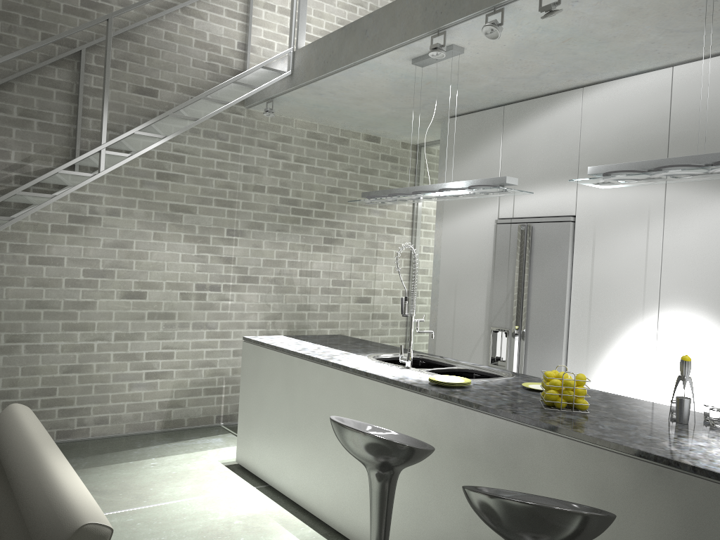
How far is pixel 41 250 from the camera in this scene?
4.92 m

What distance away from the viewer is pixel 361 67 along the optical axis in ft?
14.8

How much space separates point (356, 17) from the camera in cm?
658

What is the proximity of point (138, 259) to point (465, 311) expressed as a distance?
2877 millimetres

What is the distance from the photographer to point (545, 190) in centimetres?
485

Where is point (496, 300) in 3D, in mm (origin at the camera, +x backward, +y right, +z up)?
(-5154, 1125, -253)

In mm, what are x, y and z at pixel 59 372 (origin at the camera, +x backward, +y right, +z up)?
(-5030, -2425, -825)

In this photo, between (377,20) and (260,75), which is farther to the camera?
(260,75)

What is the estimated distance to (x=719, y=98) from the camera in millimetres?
3818

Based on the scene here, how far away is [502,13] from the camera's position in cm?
333

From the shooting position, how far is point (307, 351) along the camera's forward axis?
4.14 meters

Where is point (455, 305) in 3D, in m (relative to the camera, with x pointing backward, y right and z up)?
(-5.59, 0.86, -0.32)

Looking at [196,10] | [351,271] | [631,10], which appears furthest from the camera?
[351,271]

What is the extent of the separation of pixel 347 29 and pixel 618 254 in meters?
2.49

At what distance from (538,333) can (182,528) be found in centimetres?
286

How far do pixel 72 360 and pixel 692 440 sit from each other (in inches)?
178

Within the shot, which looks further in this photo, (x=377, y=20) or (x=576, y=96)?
(x=576, y=96)

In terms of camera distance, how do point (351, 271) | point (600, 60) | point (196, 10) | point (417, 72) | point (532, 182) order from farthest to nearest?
1. point (351, 271)
2. point (196, 10)
3. point (532, 182)
4. point (417, 72)
5. point (600, 60)

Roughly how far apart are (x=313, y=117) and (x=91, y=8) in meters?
2.12

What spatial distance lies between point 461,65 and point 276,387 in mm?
2571

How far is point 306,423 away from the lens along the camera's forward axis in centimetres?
394

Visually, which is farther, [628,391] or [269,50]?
[269,50]

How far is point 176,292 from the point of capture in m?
5.56
